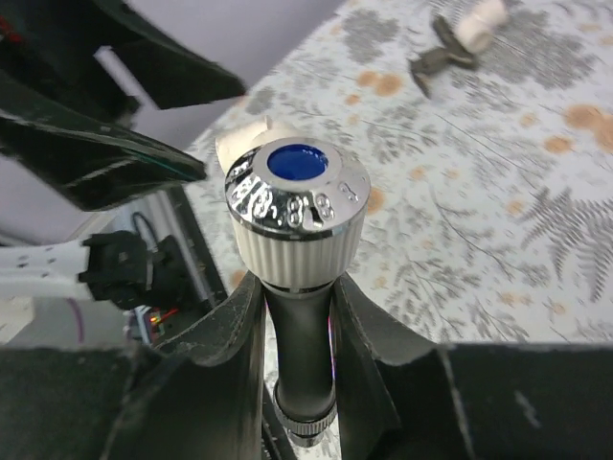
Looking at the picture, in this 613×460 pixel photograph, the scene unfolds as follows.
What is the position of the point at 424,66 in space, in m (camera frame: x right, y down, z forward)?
(0.155, -0.213, 0.483)

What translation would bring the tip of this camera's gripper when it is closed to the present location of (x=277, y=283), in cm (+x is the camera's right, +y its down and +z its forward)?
(-0.6, -0.3, -4.2)

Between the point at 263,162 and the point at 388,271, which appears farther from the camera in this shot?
the point at 388,271

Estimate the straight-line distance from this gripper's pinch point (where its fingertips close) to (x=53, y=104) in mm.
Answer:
147

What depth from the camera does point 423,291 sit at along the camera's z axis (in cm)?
40.1

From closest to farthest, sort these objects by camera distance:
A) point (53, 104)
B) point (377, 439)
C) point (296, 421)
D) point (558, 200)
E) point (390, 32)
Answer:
1. point (377, 439)
2. point (296, 421)
3. point (53, 104)
4. point (558, 200)
5. point (390, 32)

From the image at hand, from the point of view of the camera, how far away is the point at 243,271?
530 mm

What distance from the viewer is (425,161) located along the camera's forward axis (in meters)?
0.458

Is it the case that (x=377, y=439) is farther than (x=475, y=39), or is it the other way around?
(x=475, y=39)

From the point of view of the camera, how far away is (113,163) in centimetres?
19.8

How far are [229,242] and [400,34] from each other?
1.318 ft

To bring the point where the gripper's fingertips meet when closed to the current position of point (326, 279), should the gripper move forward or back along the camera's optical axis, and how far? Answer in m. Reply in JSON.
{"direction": "back", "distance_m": 0.040}

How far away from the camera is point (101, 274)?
44.3cm

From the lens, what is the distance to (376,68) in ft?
1.811

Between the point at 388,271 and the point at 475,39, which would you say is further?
the point at 475,39

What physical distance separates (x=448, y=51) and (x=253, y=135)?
1.289 ft

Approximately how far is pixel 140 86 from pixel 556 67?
442 mm

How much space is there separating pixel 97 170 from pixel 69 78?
5.9 cm

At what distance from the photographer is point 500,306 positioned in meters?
0.362

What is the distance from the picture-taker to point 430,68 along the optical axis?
48.3cm

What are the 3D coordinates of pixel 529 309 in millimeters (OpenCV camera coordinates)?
(211, 73, 349)

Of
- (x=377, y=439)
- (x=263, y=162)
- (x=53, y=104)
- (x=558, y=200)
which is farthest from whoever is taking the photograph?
(x=558, y=200)

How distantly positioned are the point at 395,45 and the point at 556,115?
0.254 metres

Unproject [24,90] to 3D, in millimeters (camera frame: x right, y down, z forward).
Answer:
(-132, -66, 174)

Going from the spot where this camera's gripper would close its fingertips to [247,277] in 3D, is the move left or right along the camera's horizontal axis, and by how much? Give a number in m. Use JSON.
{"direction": "left", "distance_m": 0.018}

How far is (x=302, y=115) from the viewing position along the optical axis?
59.1 centimetres

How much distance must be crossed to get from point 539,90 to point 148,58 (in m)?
0.414
